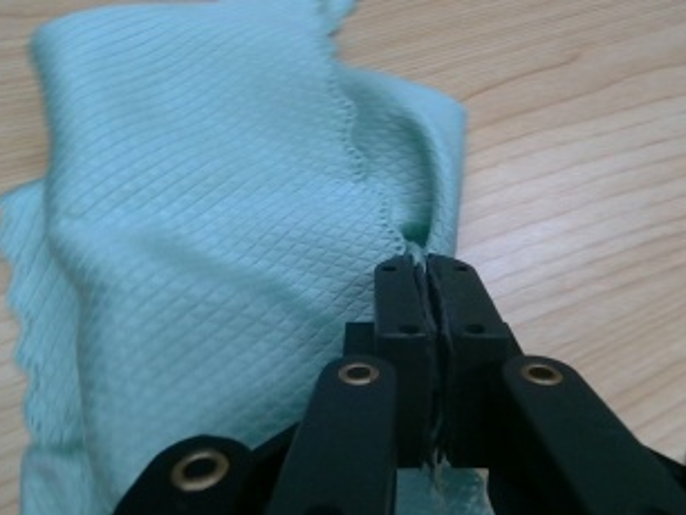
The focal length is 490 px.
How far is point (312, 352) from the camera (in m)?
0.10
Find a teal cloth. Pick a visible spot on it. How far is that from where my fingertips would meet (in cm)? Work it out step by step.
Where the fingertips would meet: at (413, 301), depth ≈ 11.4 cm
Teal cloth: at (254, 162), depth ≈ 13.1 cm
Ahead = object depth − fingertip depth = 13.1 − 11.4 = 1.7 cm
Right of the fingertips ≈ -4.1 cm
Down from the fingertips ≈ -3.6 cm
Straight-line distance = √(ahead² + right² + down²) = √(1.7² + (-4.1)² + (-3.6)²) = 5.7 cm
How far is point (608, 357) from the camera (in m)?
0.12
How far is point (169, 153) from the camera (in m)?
0.13
